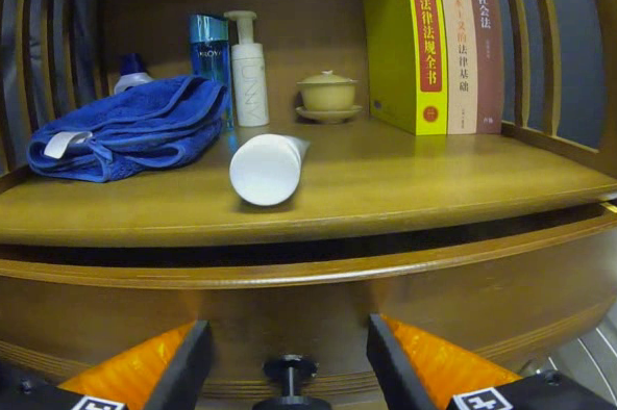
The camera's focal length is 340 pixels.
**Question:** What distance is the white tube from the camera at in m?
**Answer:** 0.186 m

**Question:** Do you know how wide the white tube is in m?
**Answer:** 0.040 m

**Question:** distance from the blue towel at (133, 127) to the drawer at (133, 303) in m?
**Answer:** 0.199 m

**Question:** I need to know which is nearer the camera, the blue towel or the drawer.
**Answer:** the drawer

